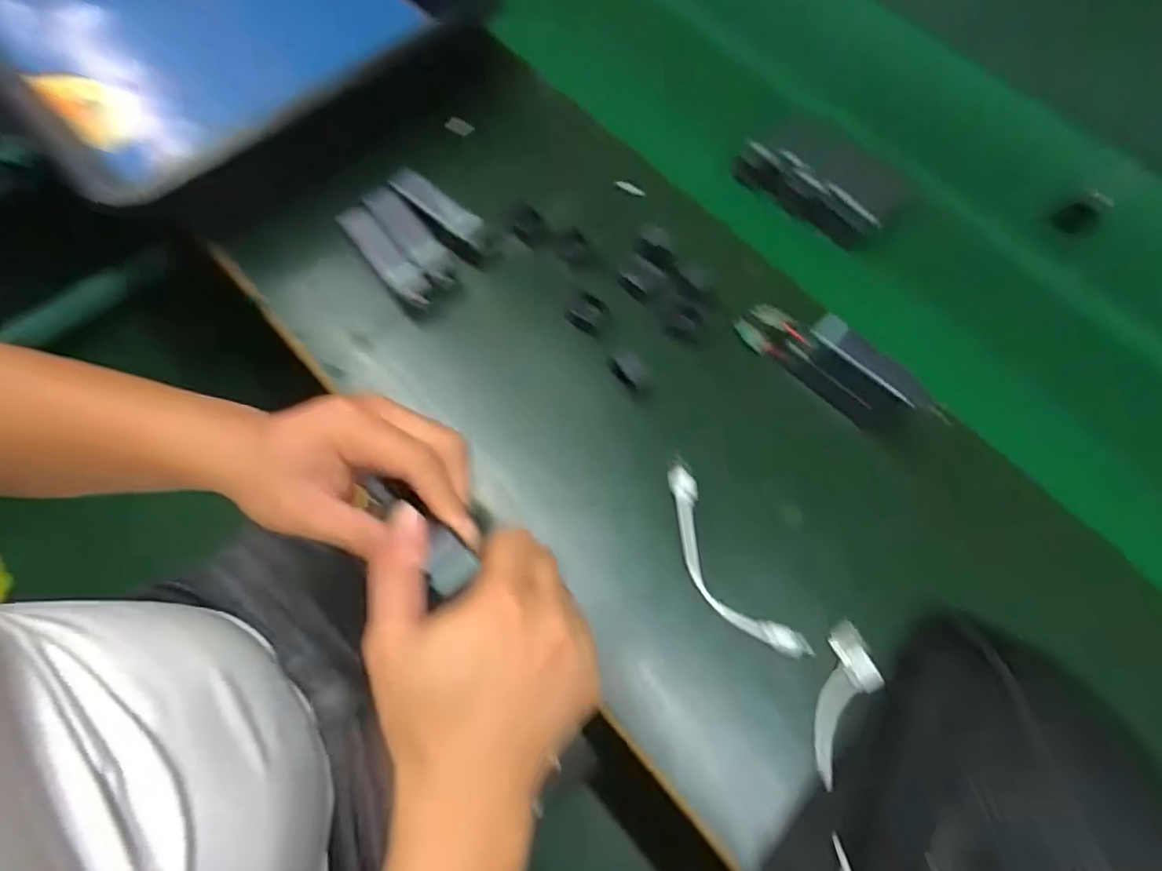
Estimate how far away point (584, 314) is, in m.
0.441
